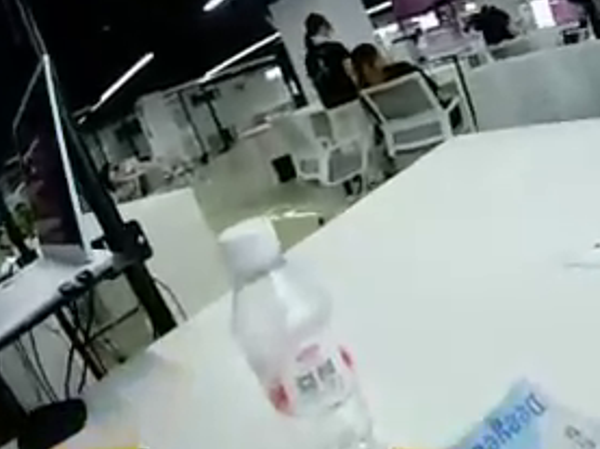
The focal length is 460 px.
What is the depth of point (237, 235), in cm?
24.5
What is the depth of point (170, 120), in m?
5.110
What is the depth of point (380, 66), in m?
2.722
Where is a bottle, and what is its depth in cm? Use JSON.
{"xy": [280, 311], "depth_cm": 24.9}
